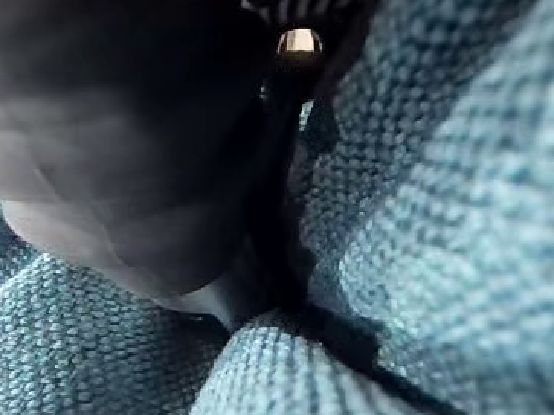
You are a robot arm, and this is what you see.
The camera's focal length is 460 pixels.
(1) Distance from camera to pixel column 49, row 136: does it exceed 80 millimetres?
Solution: no
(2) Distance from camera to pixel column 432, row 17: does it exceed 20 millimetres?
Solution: yes
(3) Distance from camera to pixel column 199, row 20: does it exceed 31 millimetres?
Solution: yes
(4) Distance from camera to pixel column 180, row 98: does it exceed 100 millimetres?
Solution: no
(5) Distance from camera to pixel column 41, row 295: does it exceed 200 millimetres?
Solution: no
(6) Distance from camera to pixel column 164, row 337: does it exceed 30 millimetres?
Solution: yes
